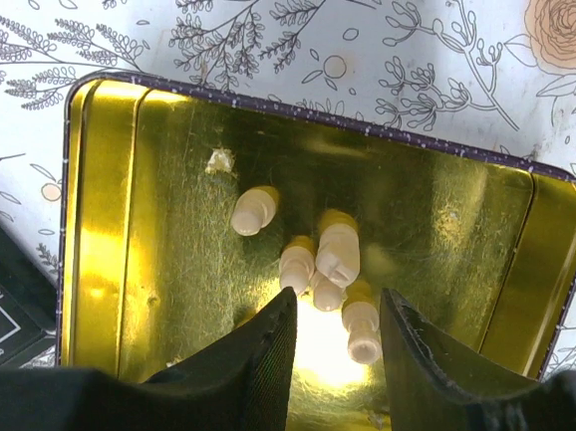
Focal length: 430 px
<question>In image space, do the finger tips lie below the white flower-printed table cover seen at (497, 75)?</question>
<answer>yes</answer>
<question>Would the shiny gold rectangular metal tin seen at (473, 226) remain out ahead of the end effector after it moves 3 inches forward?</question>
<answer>no</answer>
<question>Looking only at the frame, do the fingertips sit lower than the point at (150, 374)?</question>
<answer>no</answer>
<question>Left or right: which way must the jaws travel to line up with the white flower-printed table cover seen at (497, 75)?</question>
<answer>right</answer>
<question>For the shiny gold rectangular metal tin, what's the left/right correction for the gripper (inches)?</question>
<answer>2.3 right</answer>
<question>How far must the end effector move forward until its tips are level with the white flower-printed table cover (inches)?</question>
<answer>3.3</answer>
